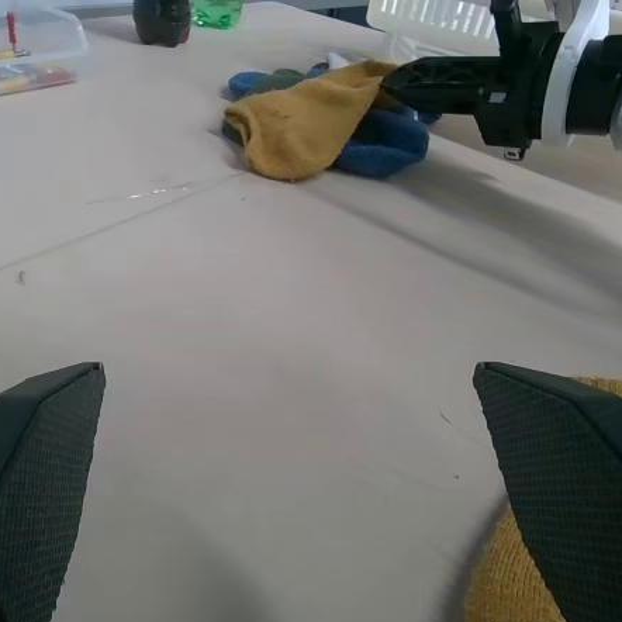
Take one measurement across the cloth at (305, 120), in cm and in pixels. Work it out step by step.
Actual size ≈ 12.4 cm
Edges: (224, 124), (411, 117)
Size in the image = sqrt((411 - 224)^2 + (124 - 117)^2) = 187 px
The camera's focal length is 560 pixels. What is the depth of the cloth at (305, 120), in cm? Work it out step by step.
Depth = focal length * actual size / size in the image = 560 * 12.4 / 187 = 37.1 cm
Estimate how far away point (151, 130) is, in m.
0.37
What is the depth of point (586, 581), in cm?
7.1
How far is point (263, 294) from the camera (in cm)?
23.5
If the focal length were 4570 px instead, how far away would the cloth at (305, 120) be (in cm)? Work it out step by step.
Depth = focal length * actual size / size in the image = 4570 * 12.4 / 187 = 303.0 cm
